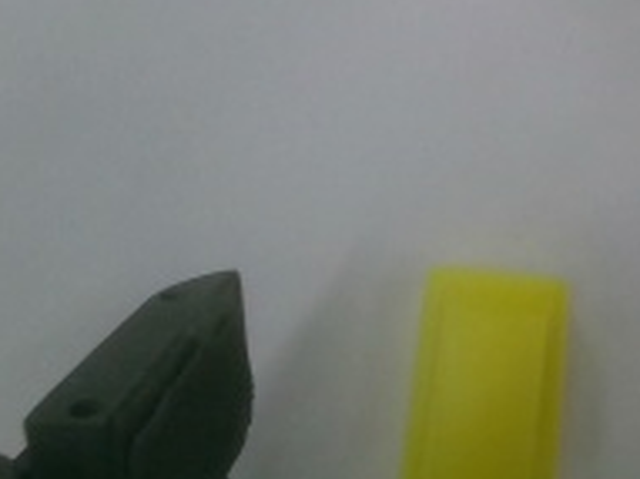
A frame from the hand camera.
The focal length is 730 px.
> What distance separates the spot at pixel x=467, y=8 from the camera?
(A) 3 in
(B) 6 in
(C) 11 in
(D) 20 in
B
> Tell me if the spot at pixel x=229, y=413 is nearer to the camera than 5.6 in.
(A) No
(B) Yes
B
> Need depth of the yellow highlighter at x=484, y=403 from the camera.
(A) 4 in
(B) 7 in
A
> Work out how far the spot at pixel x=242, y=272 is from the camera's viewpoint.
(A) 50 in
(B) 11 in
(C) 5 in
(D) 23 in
C
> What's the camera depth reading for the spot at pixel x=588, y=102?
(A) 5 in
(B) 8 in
A
